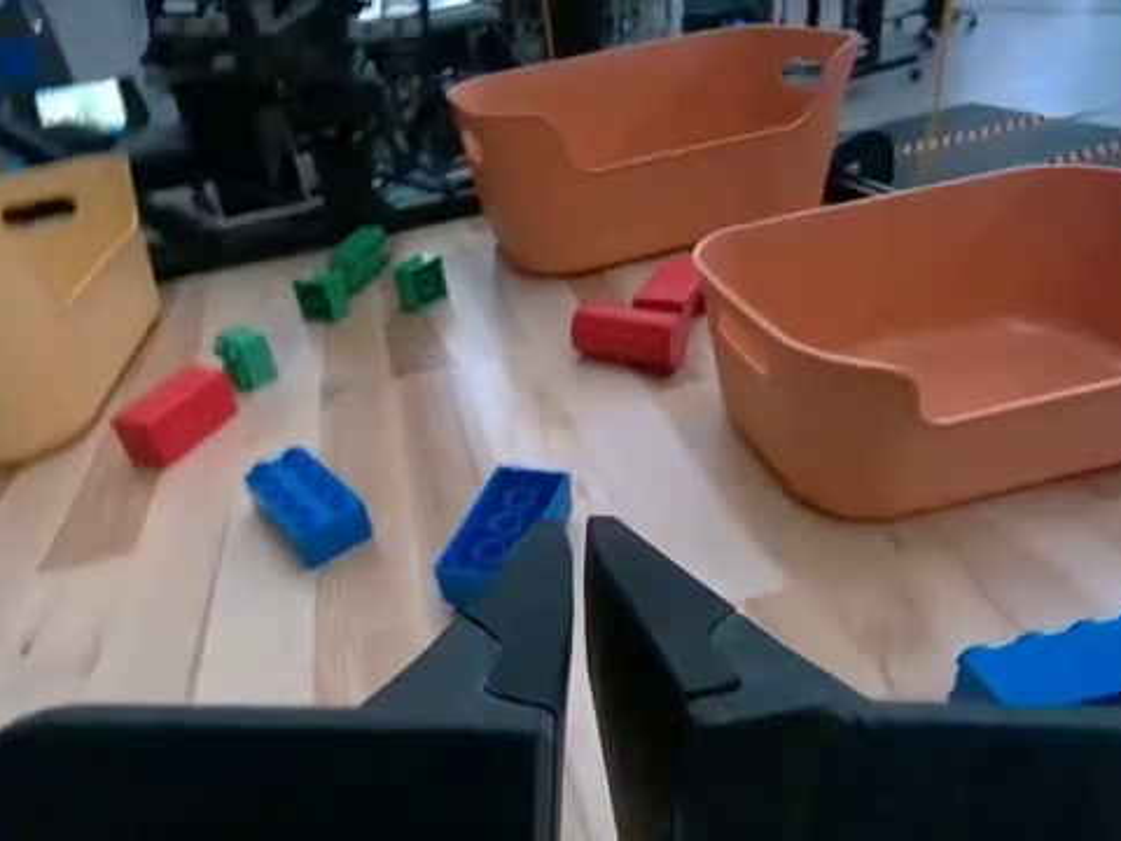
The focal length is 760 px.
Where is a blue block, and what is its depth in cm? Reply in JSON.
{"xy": [314, 510], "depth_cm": 32.1}
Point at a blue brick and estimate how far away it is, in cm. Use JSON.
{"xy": [526, 494], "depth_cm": 30.9}
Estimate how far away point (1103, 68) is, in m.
3.757
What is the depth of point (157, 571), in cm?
33.9
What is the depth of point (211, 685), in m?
0.277
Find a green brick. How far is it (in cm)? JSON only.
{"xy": [241, 346], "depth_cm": 46.3}
